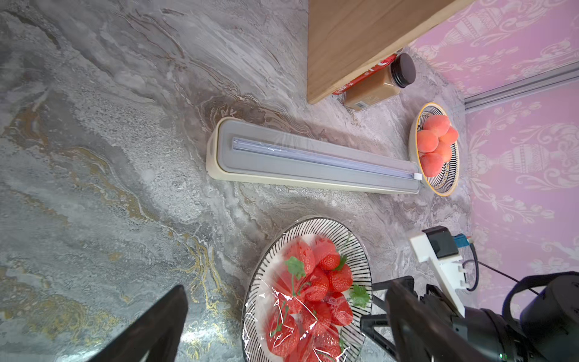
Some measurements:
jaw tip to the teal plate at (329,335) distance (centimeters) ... no teal plate in view
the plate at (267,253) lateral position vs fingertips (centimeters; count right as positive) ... -2.4
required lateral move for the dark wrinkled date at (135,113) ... can't see any dark wrinkled date
